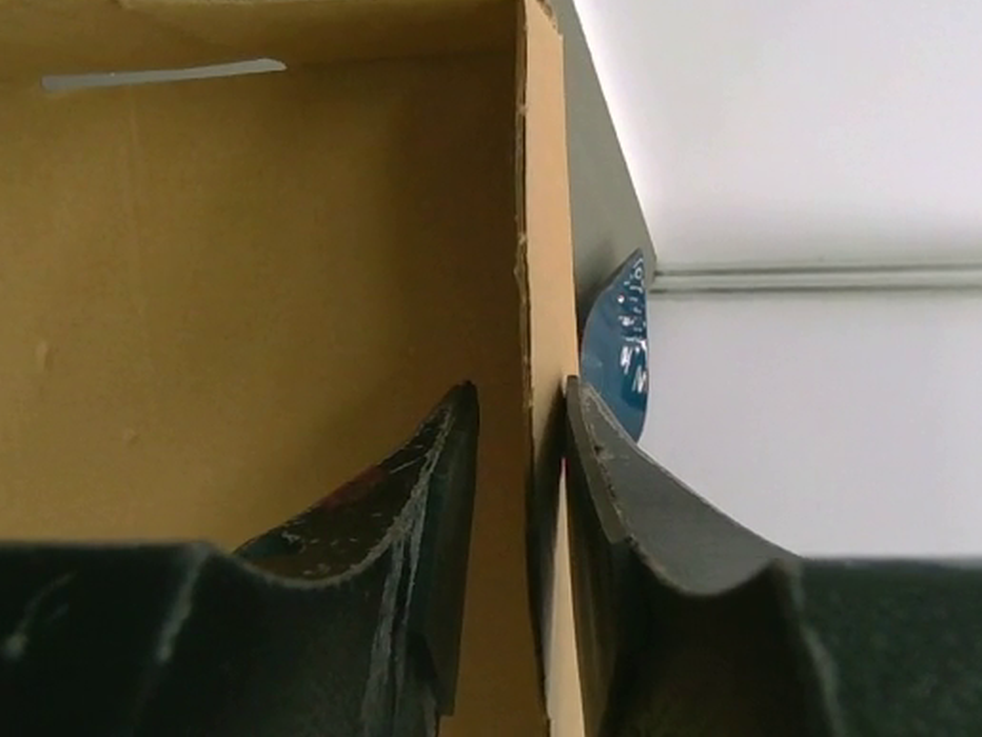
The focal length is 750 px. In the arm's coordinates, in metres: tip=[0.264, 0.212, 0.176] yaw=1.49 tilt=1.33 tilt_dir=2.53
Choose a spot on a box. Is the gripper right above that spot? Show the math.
Box: pixel (212, 288)
Going straight down, the gripper lands at: (385, 389)
Error right in the image: about -0.015 m
Error up in the image: about 0.023 m
Image right, in the arm's axes = (cos(yaw), sin(yaw)) = (cos(1.49), sin(1.49)) = (0.081, 0.997)
Image up, in the arm's axes = (-sin(yaw), cos(yaw)) = (-0.997, 0.081)
Move = error right * image right + error up * image up = -0.015 * (0.081, 0.997) + 0.023 * (-0.997, 0.081) = (-0.024, -0.013) m
Target = tip + move = (0.264, 0.212) + (-0.024, -0.013) = (0.240, 0.199) m
Length of the move = sqrt((-0.024)^2 + (-0.013)^2) = 0.027 m
Lined up (within 0.02 m)? 0.027 >= 0.02, so no
